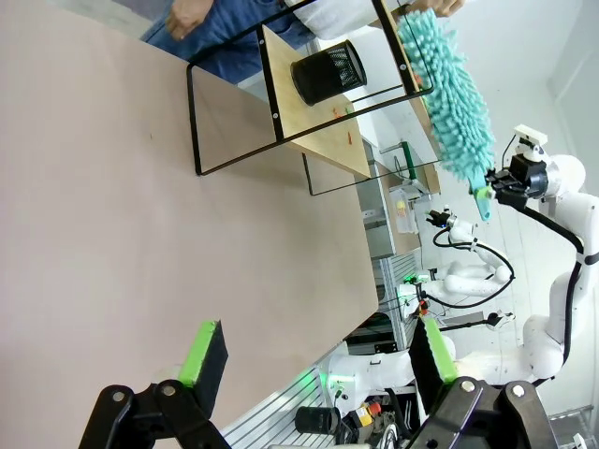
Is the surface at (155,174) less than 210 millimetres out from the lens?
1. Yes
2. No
2
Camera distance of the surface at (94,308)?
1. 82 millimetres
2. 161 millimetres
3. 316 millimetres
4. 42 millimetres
3
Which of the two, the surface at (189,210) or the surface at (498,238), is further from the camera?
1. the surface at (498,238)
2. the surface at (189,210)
1
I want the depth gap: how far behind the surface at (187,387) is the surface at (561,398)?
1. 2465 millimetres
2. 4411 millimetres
1
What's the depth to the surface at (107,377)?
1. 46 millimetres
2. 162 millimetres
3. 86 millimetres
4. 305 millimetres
4
